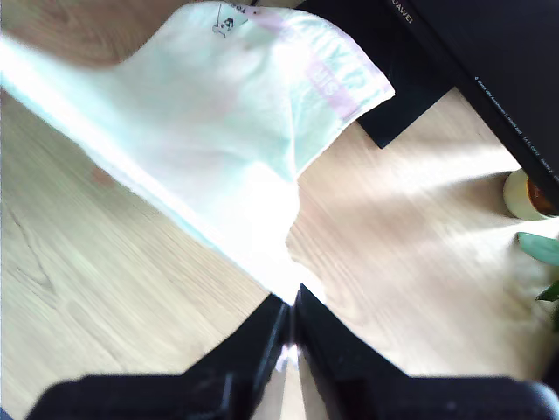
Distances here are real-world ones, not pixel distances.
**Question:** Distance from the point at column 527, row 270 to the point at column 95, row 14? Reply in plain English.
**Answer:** 55.0 cm or so.

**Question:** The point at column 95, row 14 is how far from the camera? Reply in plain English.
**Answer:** About 40.4 cm.

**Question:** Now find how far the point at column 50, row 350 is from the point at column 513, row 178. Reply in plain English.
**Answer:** That's roughly 50.9 cm.

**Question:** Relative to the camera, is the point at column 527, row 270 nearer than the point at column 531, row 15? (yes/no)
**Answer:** No.

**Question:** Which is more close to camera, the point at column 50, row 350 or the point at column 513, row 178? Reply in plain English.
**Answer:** The point at column 50, row 350, I think.

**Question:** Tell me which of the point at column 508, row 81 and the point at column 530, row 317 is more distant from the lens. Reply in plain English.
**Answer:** the point at column 530, row 317

